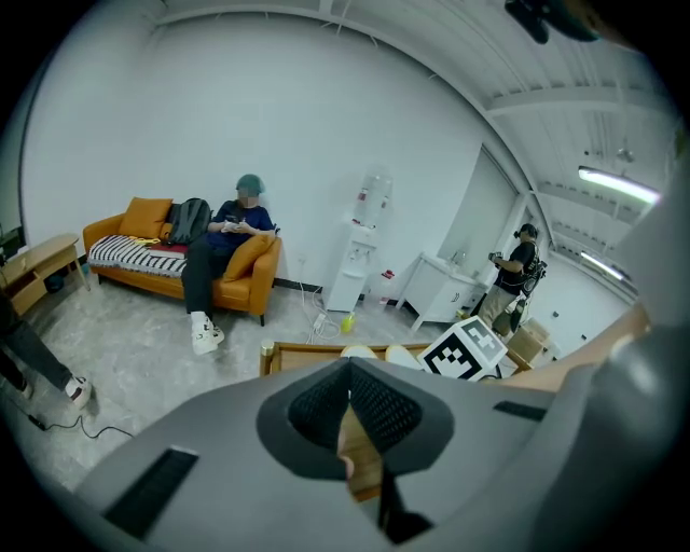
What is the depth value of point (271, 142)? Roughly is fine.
103 cm

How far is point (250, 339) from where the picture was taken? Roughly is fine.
98 cm

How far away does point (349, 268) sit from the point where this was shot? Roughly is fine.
139 cm

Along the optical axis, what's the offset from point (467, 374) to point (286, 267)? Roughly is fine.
143 cm

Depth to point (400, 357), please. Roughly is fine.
38 cm

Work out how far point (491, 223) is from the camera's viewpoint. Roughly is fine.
191 cm

